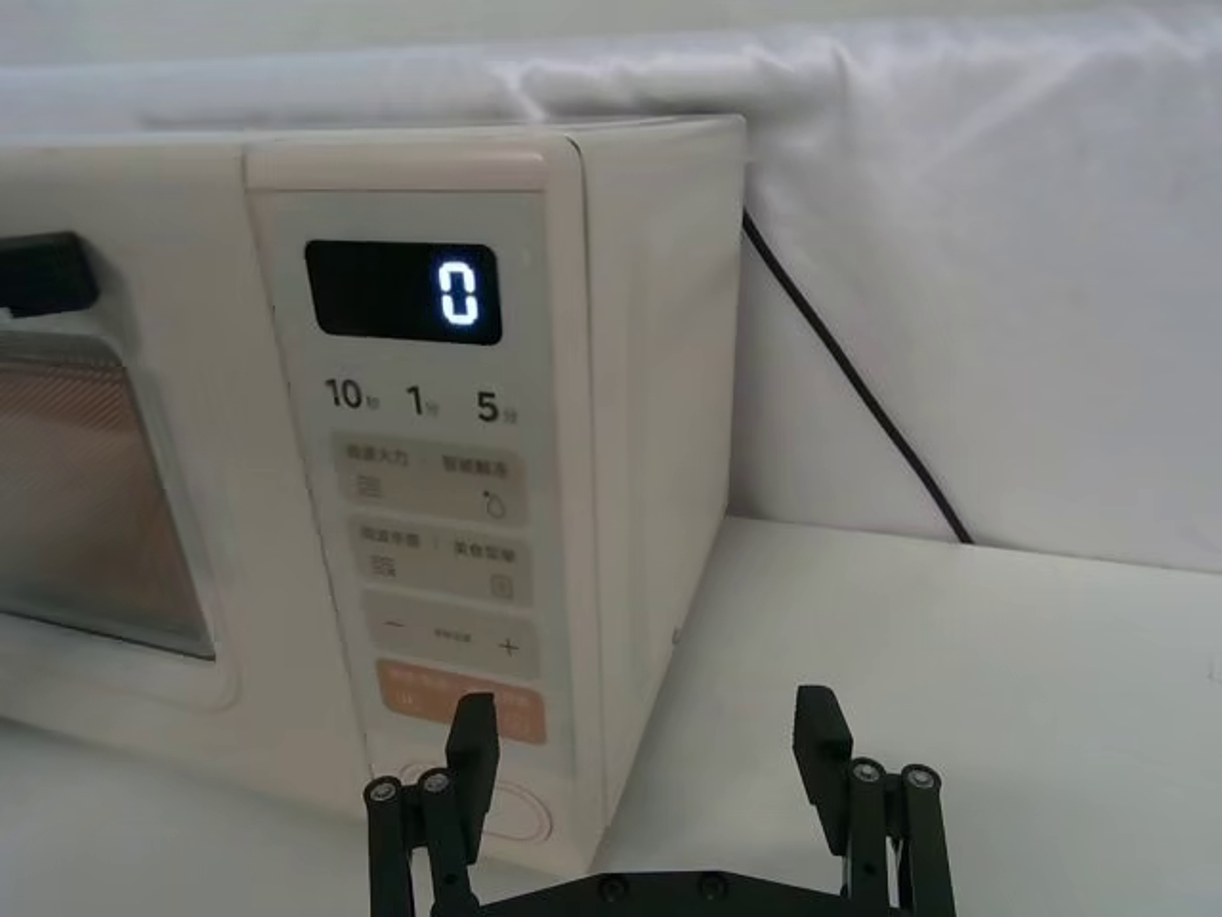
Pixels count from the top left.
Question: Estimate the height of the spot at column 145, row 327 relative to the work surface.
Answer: Around 8.1 inches.

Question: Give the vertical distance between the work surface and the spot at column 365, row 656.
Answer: Around 3.9 inches.

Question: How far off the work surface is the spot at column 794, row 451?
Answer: Around 2.1 inches.

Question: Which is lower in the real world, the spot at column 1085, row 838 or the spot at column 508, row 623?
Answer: The spot at column 1085, row 838.

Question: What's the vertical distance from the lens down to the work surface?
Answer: Around 10.1 inches.

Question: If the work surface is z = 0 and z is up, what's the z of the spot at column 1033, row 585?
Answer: Around 0.0 inches.

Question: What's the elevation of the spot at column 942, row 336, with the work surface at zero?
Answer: Around 5.5 inches.

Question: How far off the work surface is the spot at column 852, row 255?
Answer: Around 7.2 inches.

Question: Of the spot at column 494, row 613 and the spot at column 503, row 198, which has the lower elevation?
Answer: The spot at column 494, row 613.

